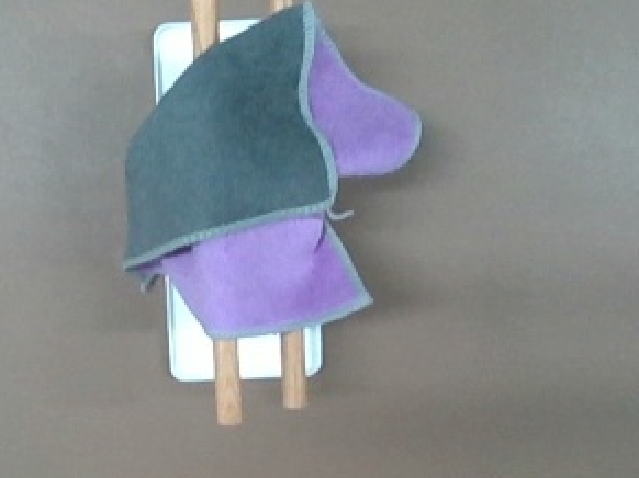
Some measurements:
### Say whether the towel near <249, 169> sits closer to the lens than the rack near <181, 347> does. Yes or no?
Yes

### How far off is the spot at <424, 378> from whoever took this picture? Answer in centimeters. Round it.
Approx. 61 centimetres

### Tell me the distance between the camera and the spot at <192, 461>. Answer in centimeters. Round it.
Approx. 59 centimetres

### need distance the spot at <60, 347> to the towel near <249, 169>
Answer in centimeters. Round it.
Approx. 22 centimetres

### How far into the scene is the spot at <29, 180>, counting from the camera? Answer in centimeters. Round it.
Approx. 57 centimetres

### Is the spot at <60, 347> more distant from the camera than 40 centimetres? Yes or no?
Yes

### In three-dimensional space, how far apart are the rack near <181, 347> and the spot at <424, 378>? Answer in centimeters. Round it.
Approx. 17 centimetres

